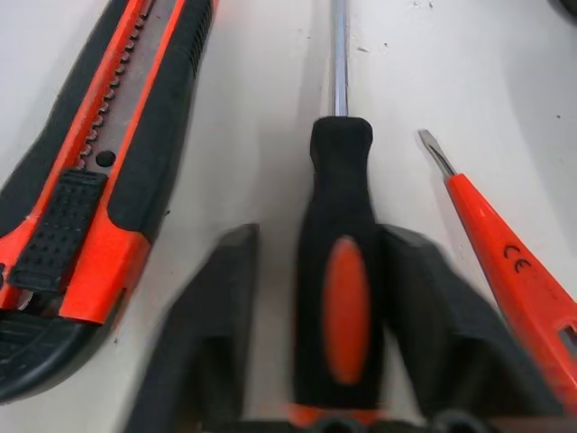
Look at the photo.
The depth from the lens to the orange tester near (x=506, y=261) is 9.7 cm.
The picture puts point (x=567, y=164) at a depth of 12.1 cm.
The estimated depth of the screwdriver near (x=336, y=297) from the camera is 8.1 cm.
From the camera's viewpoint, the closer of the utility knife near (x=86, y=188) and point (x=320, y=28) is the utility knife near (x=86, y=188).
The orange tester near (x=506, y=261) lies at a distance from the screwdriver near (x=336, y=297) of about 5.1 cm.
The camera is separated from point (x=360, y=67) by 13.0 cm.
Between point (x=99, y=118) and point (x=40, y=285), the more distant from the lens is point (x=99, y=118).
